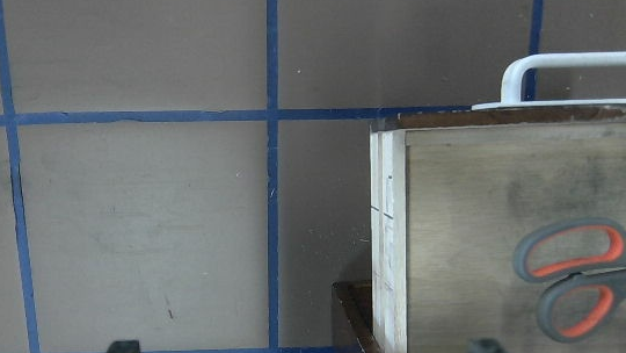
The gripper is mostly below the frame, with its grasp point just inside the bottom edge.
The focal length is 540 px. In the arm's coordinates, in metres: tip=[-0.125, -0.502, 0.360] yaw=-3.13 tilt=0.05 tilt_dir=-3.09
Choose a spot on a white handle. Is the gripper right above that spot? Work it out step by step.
White handle: pixel (511, 89)
Going straight down, the gripper lands at: (265, 177)
Offset right in the image ≈ 0.155 m
Offset up in the image ≈ 0.075 m
Image right, in the arm's axes = (cos(yaw), sin(yaw)) = (cos(-3.13), sin(-3.13)) = (-1.000, -0.012)
Image up, in the arm's axes = (-sin(yaw), cos(yaw)) = (0.012, -1.000)
Move = offset right × image right + offset up × image up = 0.155 × (-1.000, -0.012) + 0.075 × (0.012, -1.000) = (-0.154, -0.077) m
Goal = tip + move = (-0.125, -0.502) + (-0.154, -0.077) = (-0.279, -0.579) m
Distance to move = √((-0.154)² + (-0.077)²) = 0.172 m
Lined up (within 0.02 m)? 0.172 ≥ 0.02, so no
